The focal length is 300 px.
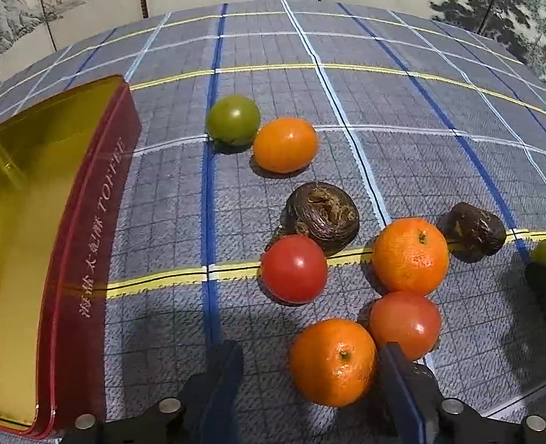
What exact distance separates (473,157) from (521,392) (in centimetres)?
18.8

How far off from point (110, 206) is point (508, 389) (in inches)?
10.19

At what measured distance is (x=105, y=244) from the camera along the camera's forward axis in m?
0.15

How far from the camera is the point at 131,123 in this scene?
0.20m

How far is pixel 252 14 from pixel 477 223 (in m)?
0.44

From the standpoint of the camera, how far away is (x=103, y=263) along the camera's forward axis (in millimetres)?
148

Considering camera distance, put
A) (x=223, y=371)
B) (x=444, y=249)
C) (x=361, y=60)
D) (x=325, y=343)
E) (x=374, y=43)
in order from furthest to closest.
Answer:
(x=374, y=43) > (x=361, y=60) > (x=444, y=249) > (x=325, y=343) > (x=223, y=371)

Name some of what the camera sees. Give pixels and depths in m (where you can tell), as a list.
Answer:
- small orange [285, 143]: 0.170 m
- red tomato [403, 324]: 0.112 m
- green tomato [232, 120]: 0.181 m
- open gold-lined red tin [7, 250]

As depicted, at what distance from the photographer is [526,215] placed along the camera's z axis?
0.585ft

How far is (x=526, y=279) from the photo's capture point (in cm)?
13.5

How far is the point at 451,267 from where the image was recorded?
6.06 inches

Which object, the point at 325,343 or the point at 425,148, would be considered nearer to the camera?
the point at 325,343

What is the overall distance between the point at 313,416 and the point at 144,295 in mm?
105

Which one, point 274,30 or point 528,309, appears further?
point 274,30

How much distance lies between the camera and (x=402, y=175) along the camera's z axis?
0.19 meters

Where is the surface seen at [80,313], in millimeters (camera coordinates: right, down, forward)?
(-92, 38, 116)

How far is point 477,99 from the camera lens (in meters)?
0.28

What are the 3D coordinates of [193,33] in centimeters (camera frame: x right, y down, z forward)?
(-11.7, -26.5, 35.0)
